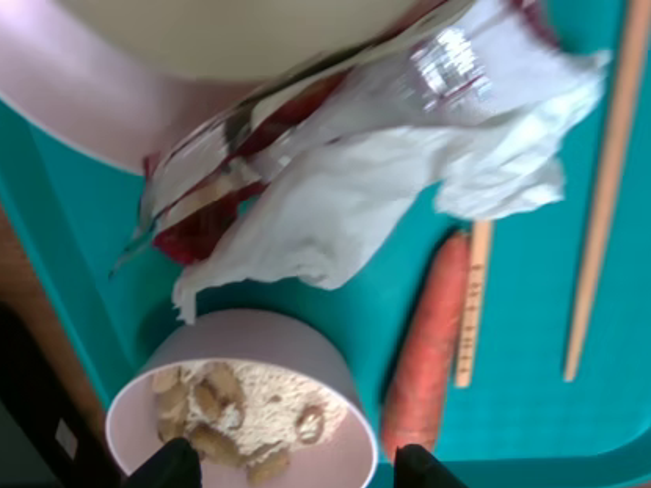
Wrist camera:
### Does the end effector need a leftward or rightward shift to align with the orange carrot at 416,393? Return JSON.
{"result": "right"}

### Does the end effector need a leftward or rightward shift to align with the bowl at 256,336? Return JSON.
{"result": "left"}

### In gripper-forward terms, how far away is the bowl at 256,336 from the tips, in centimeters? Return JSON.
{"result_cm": 10.6}

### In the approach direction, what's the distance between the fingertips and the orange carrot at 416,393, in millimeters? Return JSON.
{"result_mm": 114}

